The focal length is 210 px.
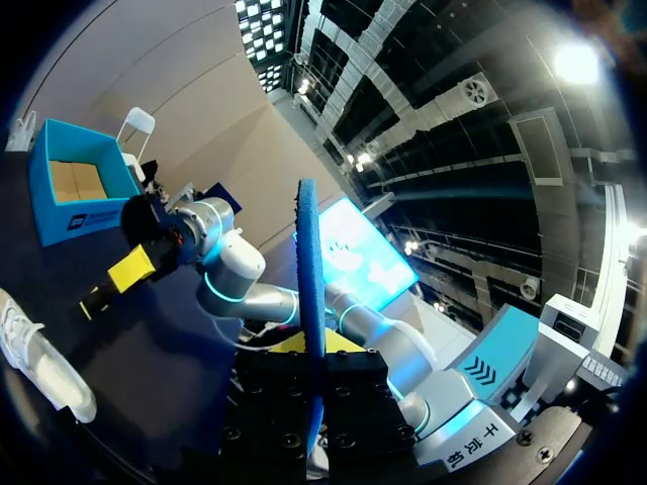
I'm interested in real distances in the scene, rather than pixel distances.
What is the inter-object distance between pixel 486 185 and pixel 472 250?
2.45 metres

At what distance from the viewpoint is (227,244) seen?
374 millimetres

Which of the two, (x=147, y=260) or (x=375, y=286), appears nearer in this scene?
(x=147, y=260)

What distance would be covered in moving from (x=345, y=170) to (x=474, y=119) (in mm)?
6010

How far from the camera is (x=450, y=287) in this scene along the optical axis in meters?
7.62

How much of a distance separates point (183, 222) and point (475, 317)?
385.22 inches

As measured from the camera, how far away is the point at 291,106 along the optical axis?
7804 millimetres

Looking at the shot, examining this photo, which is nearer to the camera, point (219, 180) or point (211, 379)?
point (211, 379)

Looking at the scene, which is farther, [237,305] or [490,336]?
[490,336]

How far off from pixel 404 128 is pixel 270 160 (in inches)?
187.64

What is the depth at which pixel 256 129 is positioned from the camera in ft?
6.97

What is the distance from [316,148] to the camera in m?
8.52

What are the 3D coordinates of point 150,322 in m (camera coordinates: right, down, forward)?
(-0.481, 0.211, 0.428)

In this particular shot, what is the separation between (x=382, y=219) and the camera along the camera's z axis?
9.53 meters

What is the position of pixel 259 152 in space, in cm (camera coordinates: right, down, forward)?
(-69.7, -106.6, 215.3)

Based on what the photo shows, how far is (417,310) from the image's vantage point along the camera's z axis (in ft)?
8.02

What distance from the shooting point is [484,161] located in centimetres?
389.0

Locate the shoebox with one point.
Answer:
[86,218]
